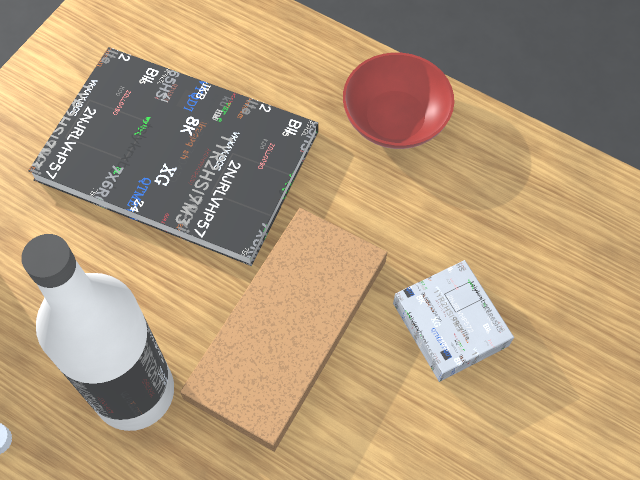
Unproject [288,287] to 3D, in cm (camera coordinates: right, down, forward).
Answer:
(-3.0, 4.5, 84.7)

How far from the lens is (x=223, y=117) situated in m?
0.938

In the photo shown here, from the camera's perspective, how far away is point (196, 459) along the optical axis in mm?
804

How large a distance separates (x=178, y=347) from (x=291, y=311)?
4.49 inches

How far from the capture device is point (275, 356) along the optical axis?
81.7cm

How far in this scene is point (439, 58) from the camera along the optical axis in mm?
1886

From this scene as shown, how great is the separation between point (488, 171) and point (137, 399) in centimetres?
43.1

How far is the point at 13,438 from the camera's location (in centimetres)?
81.1

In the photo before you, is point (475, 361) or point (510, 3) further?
point (510, 3)

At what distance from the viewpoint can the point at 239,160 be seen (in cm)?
91.5

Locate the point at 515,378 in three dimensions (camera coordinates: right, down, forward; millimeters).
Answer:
(183, 130, 838)

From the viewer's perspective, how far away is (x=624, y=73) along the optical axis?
187.2 cm

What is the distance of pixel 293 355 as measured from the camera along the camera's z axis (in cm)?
81.8

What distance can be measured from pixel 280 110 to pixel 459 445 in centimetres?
38.7

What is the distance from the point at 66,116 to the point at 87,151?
5.0 cm

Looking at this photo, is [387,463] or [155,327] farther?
[155,327]
